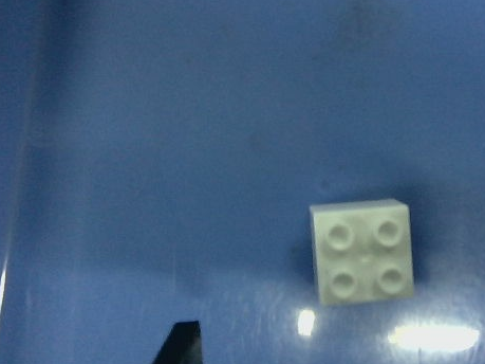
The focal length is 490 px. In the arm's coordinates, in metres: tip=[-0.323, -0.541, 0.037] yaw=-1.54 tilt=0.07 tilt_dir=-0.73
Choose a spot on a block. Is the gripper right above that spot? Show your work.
Block: pixel (361, 238)
Spot straight below the gripper: (344, 300)
Offset right in the image ≈ 0.007 m
Offset up in the image ≈ 0.023 m
Image right, in the arm's axes = (cos(yaw), sin(yaw)) = (cos(-1.54), sin(-1.54)) = (0.031, -1.000)
Image up, in the arm's axes = (-sin(yaw), cos(yaw)) = (1.000, 0.031)
Move = offset right × image right + offset up × image up = 0.007 × (0.031, -1.000) + 0.023 × (1.000, 0.031) = (0.023, -0.006) m
Goal = tip + move = (-0.323, -0.541) + (0.023, -0.006) = (-0.300, -0.547) m
Distance to move = √(0.023² + (-0.006)²) = 0.024 m
Lined up (within 0.02 m)? 0.024 ≥ 0.02, so no
